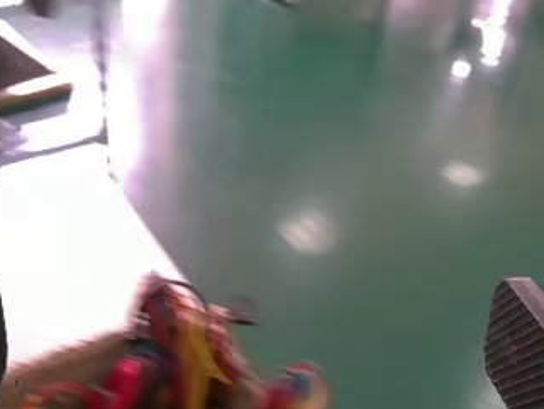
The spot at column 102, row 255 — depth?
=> 96.0 cm.
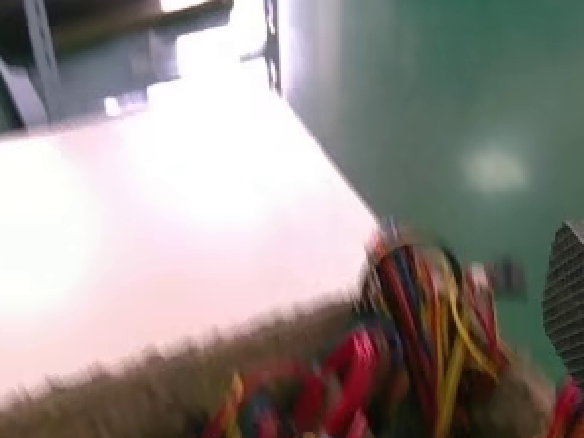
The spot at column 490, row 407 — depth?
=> 41.4 cm.
